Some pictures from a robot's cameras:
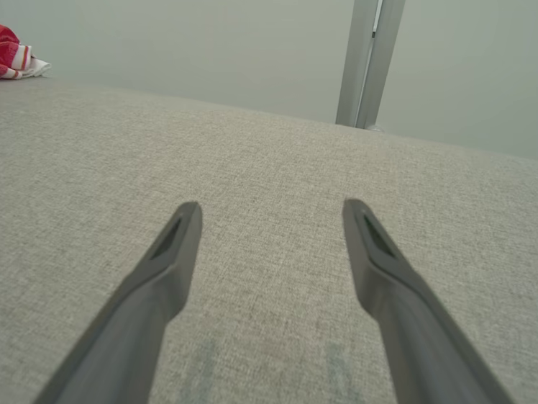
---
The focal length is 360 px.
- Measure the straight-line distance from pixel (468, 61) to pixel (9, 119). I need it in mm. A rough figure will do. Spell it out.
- Five hundred ninety-nine millimetres.
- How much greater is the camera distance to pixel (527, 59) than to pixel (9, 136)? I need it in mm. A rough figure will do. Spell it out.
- Two hundred forty-seven millimetres.
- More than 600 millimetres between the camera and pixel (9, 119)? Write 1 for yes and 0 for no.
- 0
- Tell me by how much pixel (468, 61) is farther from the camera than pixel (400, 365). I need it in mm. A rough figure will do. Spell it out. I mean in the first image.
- Four hundred sixty-seven millimetres.
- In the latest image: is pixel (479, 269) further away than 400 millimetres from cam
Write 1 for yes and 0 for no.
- 0
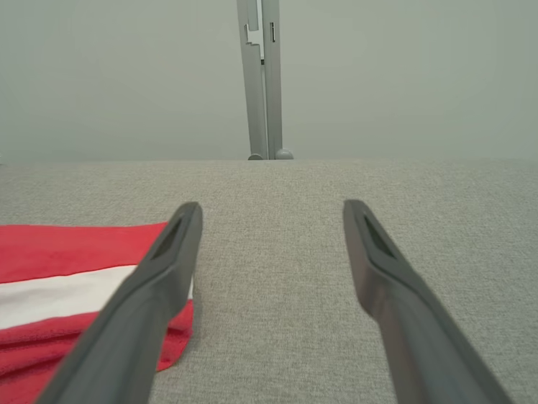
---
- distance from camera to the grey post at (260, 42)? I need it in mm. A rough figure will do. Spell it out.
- Six hundred sixty-six millimetres.
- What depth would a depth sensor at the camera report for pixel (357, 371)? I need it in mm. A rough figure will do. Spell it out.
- Two hundred nine millimetres.
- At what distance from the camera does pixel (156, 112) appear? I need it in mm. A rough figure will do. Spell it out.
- Seven hundred forty-nine millimetres.
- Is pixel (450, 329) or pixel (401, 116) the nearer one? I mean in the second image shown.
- Pixel (450, 329).
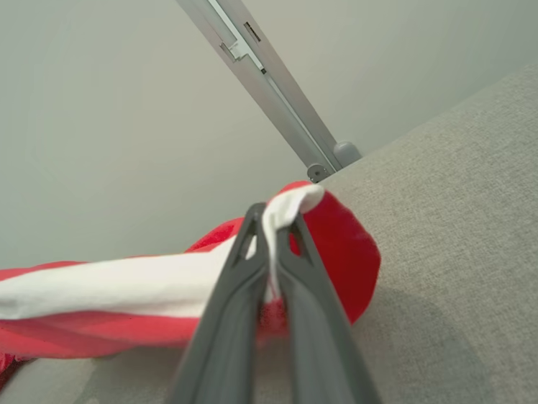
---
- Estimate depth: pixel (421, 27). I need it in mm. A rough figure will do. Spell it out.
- Five hundred nineteen millimetres.
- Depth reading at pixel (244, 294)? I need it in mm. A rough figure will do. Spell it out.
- Seventy-six millimetres.
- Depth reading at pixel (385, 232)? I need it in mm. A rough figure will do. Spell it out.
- Two hundred thirty-five millimetres.
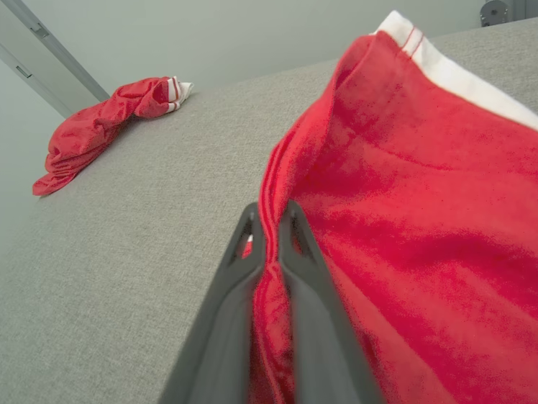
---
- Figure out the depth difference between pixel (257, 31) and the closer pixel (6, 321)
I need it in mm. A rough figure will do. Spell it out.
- Three hundred thirty-nine millimetres.
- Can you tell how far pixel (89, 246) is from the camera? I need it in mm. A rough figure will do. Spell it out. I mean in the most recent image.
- Three hundred forty-seven millimetres.
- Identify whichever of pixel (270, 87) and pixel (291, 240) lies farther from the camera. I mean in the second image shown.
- Pixel (270, 87).
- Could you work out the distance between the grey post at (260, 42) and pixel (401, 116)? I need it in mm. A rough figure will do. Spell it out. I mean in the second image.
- Three hundred nineteen millimetres.
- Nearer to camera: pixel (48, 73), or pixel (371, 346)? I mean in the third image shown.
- Pixel (371, 346).
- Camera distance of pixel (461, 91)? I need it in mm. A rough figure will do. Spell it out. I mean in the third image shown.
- Five hundred seventy millimetres.
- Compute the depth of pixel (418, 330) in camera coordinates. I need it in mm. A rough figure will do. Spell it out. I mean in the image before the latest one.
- One hundred seventy-four millimetres.
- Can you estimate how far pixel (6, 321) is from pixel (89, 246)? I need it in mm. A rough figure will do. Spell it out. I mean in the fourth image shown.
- One hundred eighteen millimetres.
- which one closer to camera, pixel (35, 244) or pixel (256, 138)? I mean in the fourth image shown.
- Pixel (256, 138).
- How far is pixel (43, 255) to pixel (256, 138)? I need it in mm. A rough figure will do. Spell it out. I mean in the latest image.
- Two hundred seventy-six millimetres.
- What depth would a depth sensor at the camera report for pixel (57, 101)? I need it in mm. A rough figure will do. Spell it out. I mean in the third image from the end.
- Seven hundred fifty-two millimetres.
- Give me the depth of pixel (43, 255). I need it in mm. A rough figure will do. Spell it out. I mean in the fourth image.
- Three hundred ninety millimetres.
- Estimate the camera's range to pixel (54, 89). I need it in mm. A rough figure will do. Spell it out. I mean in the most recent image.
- Nine hundred twenty-five millimetres.
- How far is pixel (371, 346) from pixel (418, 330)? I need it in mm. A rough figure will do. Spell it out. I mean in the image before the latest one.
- Twenty-four millimetres.
